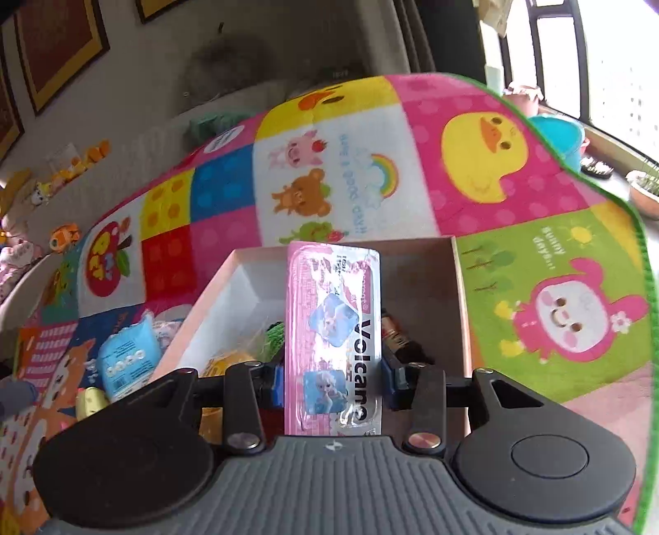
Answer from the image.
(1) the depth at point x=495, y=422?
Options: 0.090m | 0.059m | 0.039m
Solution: 0.059m
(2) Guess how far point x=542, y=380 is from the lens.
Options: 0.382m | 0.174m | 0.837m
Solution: 0.174m
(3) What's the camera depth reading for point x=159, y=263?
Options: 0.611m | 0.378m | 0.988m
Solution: 0.378m
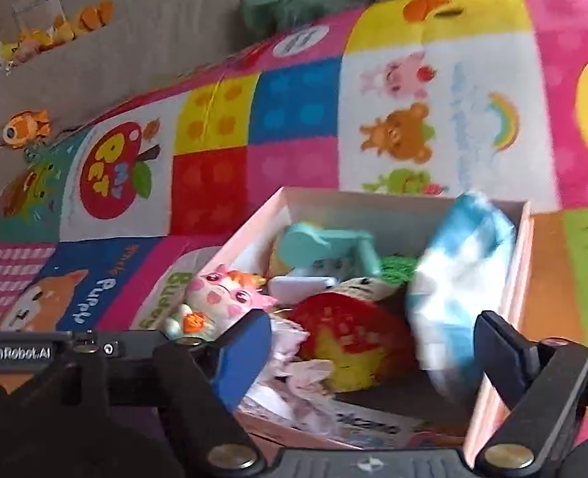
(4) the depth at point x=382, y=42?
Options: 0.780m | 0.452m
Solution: 0.452m
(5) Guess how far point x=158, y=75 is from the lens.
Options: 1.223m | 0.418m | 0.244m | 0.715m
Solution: 1.223m
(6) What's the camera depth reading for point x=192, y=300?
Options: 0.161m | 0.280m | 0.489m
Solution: 0.280m
